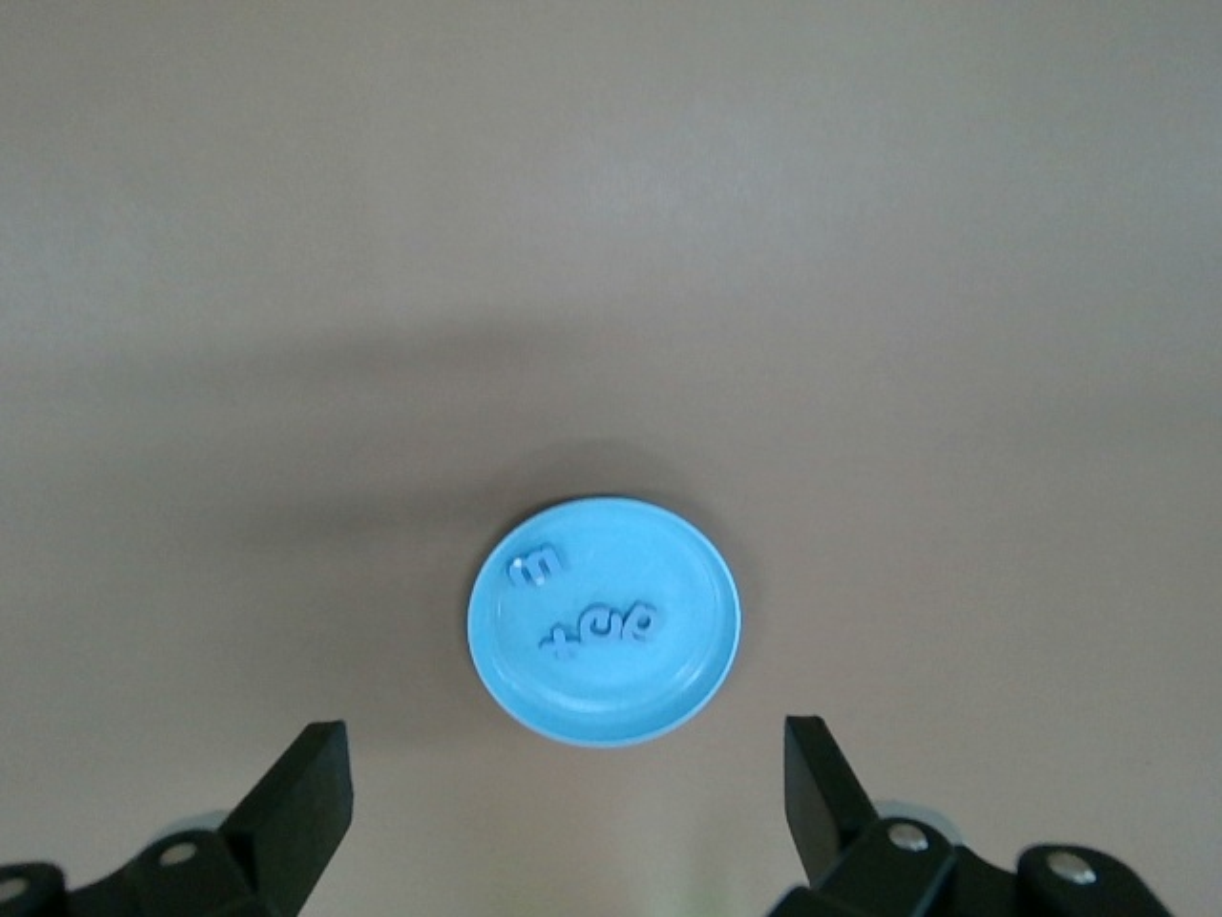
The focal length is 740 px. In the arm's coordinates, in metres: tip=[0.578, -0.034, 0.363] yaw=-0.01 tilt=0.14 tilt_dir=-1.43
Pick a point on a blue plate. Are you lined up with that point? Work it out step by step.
Blue plate: at (604, 621)
Where the gripper would land: (582, 417)
Gap right in the image ≈ 0.013 m
Gap up in the image ≈ -0.154 m
Image right, in the arm's axes = (cos(yaw), sin(yaw)) = (cos(-0.01), sin(-0.01)) = (1.000, -0.010)
Image up, in the arm's axes = (-sin(yaw), cos(yaw)) = (0.010, 1.000)
Move = gap right * image right + gap up * image up = 0.013 * (1.000, -0.010) + (-0.154) * (0.010, 1.000) = (0.011, -0.154) m
Goal = tip + move = (0.578, -0.034) + (0.011, -0.154) = (0.589, -0.188) m
Length of the move = sqrt(0.011^2 + (-0.154)^2) = 0.154 m
Lined up (within 0.02 m)? 0.154 >= 0.02, so no
